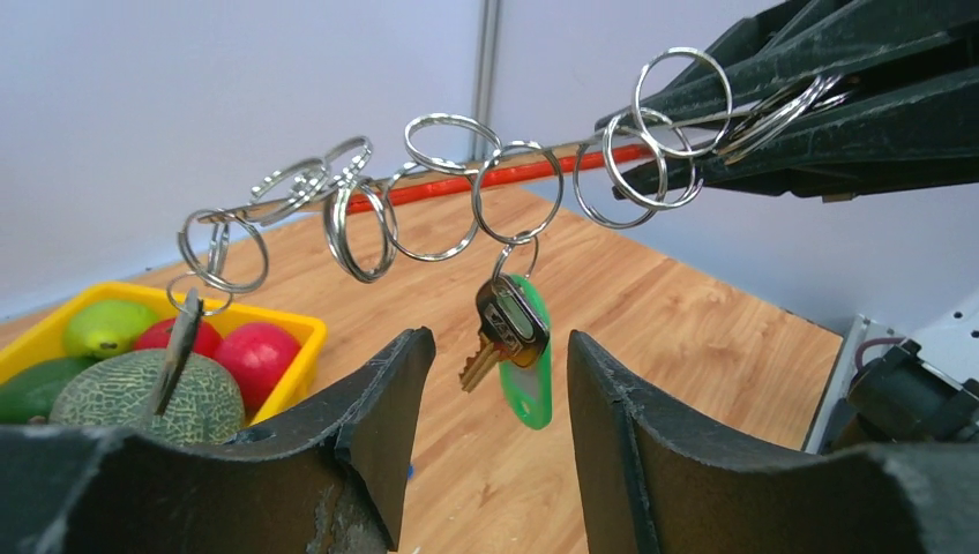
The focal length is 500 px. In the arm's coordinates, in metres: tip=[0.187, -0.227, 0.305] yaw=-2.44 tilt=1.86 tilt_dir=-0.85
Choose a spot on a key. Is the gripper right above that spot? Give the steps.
Key: pixel (499, 329)
Going straight down, the gripper lands at: (493, 340)
Error right in the picture: about 0.001 m
Error up in the picture: about -0.010 m (as if seen from straight overhead; perspective puts the point's pixel above the landing spot)
Picture right, in the arm's axes = (cos(yaw), sin(yaw)) = (cos(-2.44), sin(-2.44)) = (-0.764, -0.645)
Picture up, in the arm's axes = (-sin(yaw), cos(yaw)) = (0.645, -0.764)
Move = error right * picture right + error up * picture up = 0.001 * (-0.764, -0.645) + (-0.010) * (0.645, -0.764) = (-0.007, 0.007) m
Goal = tip + move = (0.187, -0.227) + (-0.007, 0.007) = (0.180, -0.220) m
Length of the move = sqrt((-0.007)^2 + 0.007^2) = 0.010 m
Lined up (within 0.02 m)? 0.010 < 0.02, so yes
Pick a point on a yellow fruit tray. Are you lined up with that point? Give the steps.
Yellow fruit tray: pixel (303, 329)
Going straight down, the gripper lands at: (493, 340)
Error right in the picture: about -0.168 m
Error up in the picture: about 0.264 m
Picture right, in the arm's axes = (cos(yaw), sin(yaw)) = (cos(-2.44), sin(-2.44)) = (-0.764, -0.645)
Picture up, in the arm's axes = (-sin(yaw), cos(yaw)) = (0.645, -0.764)
Move = error right * picture right + error up * picture up = -0.168 * (-0.764, -0.645) + 0.264 * (0.645, -0.764) = (0.299, -0.093) m
Goal = tip + move = (0.187, -0.227) + (0.299, -0.093) = (0.486, -0.320) m
Length of the move = sqrt(0.299^2 + (-0.093)^2) = 0.313 m
Lined up (within 0.02 m)? 0.313 >= 0.02, so no
